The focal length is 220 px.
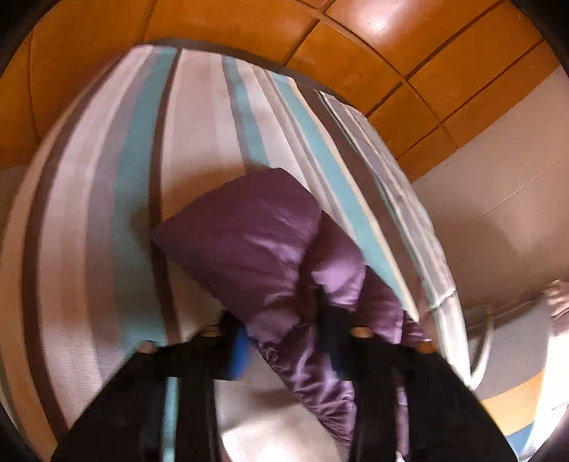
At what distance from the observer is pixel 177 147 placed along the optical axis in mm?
138

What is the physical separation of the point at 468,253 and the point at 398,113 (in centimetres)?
87.2

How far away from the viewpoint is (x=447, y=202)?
1.051m

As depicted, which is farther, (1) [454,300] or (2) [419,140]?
(2) [419,140]

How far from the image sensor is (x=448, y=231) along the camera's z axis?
1.041 meters

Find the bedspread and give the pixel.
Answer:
(107, 213)

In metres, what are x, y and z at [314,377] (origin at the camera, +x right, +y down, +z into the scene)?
(0.013, 0.060, 0.079)

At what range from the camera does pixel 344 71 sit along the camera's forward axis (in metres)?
0.515

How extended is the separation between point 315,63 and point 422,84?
44.0 cm

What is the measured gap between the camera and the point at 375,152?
0.308 metres

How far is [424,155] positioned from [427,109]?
360 mm

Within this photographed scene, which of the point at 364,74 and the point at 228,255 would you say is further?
the point at 364,74

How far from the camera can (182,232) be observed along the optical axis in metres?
0.089

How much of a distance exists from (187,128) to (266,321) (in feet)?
0.516

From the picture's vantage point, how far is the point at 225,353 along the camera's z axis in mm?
68

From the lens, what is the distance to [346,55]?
458 mm

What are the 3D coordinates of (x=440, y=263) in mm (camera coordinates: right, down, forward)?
(219, 37, 247)
